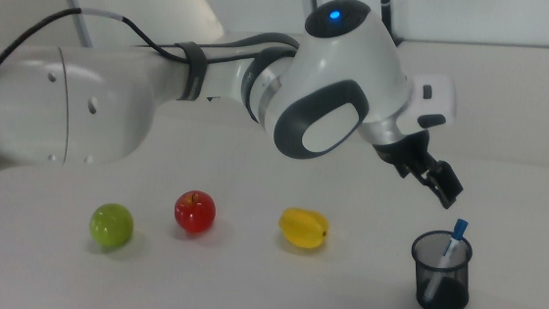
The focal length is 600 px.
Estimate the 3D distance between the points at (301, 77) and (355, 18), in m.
0.083
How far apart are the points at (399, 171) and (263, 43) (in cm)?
30.6
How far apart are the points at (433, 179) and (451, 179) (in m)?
0.028
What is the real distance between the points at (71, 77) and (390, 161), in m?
0.416
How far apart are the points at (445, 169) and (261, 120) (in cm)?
25.2
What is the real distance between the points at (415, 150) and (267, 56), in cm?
22.4
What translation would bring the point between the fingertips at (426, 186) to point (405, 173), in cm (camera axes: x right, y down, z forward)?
-2.7, -2.0, 2.7
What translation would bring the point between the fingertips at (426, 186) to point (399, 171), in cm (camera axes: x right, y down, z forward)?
-3.8, -2.3, 1.7
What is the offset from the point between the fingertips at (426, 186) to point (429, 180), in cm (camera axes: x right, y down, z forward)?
-1.1, -1.2, -7.5
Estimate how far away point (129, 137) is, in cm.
55.1
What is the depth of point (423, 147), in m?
0.765
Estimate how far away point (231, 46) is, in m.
0.711
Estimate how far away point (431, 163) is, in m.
0.775
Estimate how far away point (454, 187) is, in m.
0.793
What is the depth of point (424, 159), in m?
0.777
